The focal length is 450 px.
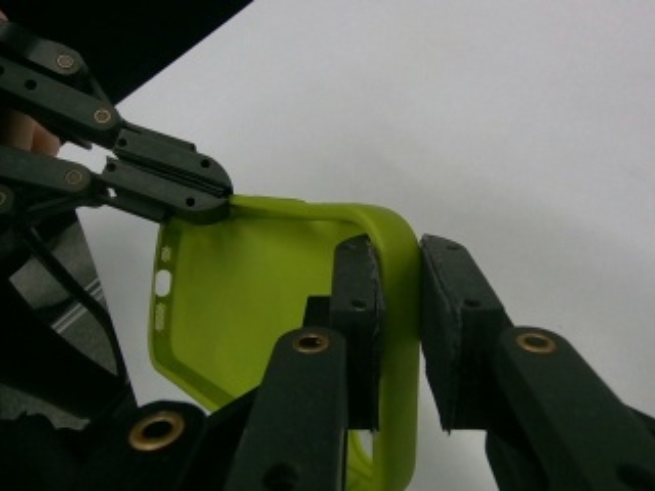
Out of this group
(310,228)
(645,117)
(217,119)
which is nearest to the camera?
(310,228)

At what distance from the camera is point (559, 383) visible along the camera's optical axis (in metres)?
0.06

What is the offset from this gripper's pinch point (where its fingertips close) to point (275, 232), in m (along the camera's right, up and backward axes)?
(-0.034, 0.013, -0.041)

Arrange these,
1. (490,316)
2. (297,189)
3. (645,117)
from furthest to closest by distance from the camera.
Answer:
(297,189)
(645,117)
(490,316)

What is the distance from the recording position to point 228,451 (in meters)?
0.06

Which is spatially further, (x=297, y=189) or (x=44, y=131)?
(x=297, y=189)

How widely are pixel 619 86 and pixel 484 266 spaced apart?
0.441 feet

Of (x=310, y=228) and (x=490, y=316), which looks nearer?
(x=490, y=316)

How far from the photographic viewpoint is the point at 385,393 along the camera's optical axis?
94 mm

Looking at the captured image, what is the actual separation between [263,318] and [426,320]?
0.265ft

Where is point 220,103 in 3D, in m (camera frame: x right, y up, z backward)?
(-0.096, 0.129, -0.409)

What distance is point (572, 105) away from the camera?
24.6 centimetres

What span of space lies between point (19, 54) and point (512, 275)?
213 millimetres

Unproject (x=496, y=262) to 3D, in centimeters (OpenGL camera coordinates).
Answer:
(8.5, -0.9, -21.7)

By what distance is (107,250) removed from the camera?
359 millimetres

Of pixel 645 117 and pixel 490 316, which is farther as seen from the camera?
pixel 645 117

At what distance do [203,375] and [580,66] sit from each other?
0.27m

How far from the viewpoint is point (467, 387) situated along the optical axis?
0.07 m

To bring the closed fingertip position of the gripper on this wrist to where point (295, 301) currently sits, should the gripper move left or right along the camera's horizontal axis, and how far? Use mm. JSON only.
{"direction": "left", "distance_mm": 27}

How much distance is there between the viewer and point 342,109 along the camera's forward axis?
0.33 metres

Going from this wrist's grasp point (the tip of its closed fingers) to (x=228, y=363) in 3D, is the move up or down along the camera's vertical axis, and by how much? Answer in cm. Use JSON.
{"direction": "down", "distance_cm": 3.8}

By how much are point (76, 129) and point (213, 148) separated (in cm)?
21.9

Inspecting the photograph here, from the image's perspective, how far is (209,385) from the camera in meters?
0.18

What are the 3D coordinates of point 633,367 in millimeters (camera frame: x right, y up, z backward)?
(122, -49, -168)

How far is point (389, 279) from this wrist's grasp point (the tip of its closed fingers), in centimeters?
1.8

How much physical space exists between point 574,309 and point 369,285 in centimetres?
14.8

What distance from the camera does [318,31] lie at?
1.336 feet
